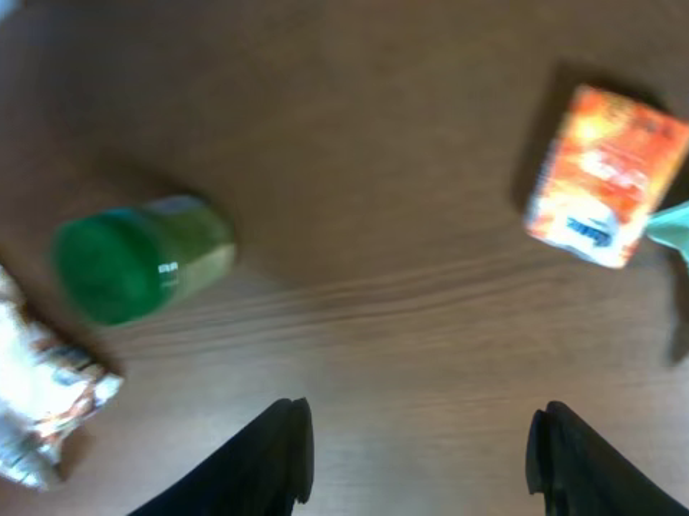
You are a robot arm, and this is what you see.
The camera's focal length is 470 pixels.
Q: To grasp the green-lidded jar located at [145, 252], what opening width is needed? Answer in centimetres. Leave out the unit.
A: 6.3
